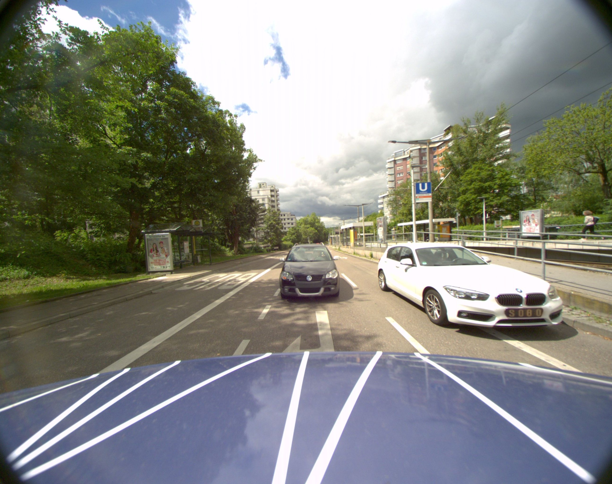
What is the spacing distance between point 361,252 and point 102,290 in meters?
18.4

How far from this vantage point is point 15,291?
8584 mm

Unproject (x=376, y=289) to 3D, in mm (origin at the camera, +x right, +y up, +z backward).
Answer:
(2331, -1515, -7268)

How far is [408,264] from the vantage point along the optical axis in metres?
5.63

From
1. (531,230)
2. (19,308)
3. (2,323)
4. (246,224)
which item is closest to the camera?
(2,323)

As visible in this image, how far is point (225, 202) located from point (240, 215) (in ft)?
48.3

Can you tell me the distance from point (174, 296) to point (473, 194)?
160ft

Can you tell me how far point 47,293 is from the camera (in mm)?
7629

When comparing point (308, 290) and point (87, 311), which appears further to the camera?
point (87, 311)

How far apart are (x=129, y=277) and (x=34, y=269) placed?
11.9ft

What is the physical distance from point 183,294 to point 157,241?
18.3ft

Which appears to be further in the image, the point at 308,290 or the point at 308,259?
the point at 308,259

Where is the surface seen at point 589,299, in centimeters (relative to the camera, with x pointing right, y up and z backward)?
(530, -102, -403)

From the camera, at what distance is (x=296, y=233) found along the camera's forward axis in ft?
237

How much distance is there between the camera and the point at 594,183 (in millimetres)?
28362

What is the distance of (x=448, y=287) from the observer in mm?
3548

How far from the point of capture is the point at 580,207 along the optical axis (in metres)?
29.0

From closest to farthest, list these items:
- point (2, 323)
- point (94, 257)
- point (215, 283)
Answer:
point (2, 323)
point (215, 283)
point (94, 257)

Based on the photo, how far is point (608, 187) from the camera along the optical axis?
2224 cm

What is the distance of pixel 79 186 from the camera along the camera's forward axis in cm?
696

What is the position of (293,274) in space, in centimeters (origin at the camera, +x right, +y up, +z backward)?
(-35, -81, -567)

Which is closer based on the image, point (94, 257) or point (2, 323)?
point (2, 323)

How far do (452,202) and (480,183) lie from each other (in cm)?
700
